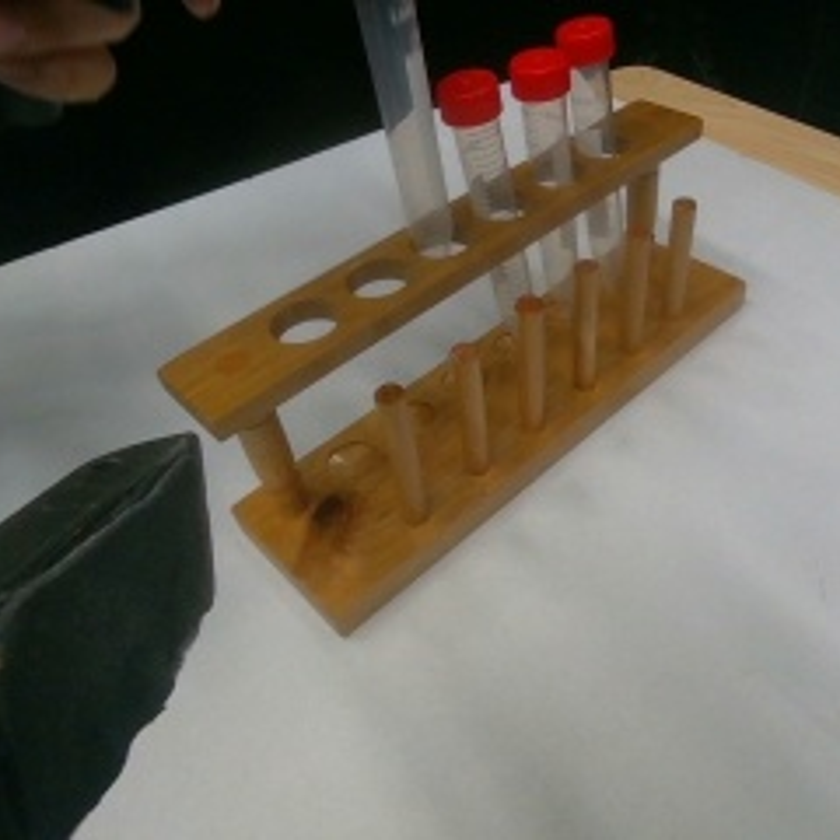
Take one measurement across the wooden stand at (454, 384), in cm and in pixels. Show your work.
Physical span ≈ 20.6 cm
Endpoints: (236, 509), (686, 253)
Span in the image = √((686 − 236)² + (509 − 253)²) = 518 px
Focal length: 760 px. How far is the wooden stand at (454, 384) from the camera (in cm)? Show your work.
Distance from the camera = focal length × physical span / span in the image = 760 × 20.6 / 518 = 30.2 cm
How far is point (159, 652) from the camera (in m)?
0.077
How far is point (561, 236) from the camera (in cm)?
31.2
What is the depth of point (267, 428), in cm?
24.3
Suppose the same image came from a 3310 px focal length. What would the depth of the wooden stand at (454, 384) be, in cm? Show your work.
Distance from the camera = focal length × physical span / span in the image = 3310 × 20.6 / 518 = 131.6 cm
